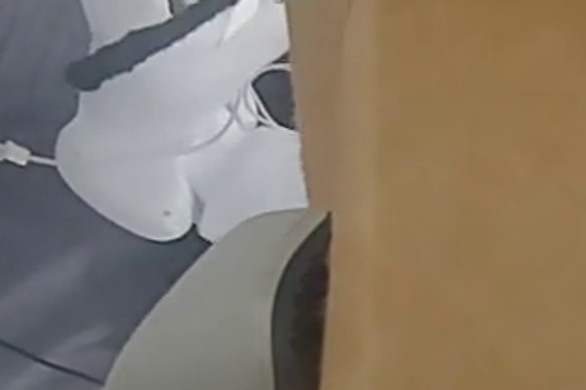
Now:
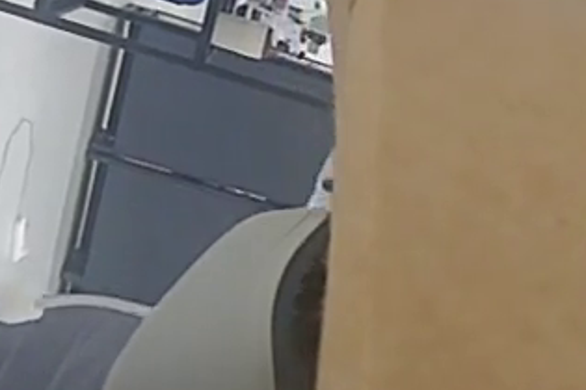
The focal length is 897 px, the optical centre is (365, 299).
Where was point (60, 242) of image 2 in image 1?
out of view
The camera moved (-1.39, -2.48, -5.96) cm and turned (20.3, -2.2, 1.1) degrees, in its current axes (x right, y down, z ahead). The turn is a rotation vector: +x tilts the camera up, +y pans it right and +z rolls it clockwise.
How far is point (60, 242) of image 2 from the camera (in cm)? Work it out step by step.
Match in image 1: out of view, so can't triangulate
Estimated depth ~ 481.9 cm
